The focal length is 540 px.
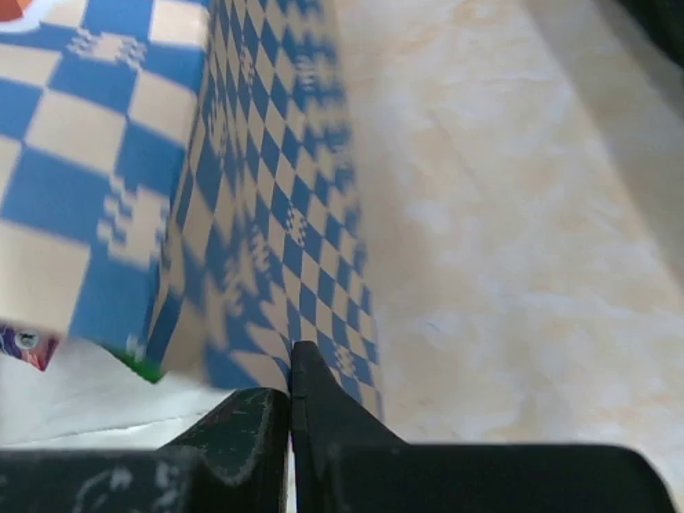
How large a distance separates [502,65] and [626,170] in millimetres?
86

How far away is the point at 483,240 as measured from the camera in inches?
10.36

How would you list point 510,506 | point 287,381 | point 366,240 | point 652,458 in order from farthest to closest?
point 366,240
point 652,458
point 287,381
point 510,506

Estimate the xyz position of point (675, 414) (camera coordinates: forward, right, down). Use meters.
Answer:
(0.219, 0.133, 0.063)

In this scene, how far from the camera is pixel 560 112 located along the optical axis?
280 millimetres

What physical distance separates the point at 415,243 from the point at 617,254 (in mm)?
89

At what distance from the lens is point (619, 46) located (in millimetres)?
285

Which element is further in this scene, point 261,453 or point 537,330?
point 537,330

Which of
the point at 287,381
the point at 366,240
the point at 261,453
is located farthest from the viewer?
the point at 366,240

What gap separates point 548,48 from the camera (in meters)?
0.30

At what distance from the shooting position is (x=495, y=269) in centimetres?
25.6

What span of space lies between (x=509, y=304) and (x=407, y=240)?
0.06 m

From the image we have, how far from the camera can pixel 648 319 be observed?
234 millimetres

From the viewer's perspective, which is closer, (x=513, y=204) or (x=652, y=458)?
(x=652, y=458)

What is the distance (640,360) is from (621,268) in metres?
0.04

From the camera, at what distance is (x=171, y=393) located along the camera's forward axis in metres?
0.27

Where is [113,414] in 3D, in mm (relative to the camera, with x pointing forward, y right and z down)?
(271, -119, 83)

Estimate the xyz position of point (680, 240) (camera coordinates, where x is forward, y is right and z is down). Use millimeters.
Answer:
(244, 147, -7)

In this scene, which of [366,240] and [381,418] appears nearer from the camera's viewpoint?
[381,418]

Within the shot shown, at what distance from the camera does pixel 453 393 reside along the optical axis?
24.0 cm

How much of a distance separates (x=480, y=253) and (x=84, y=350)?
216 mm

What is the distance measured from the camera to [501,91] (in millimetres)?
292
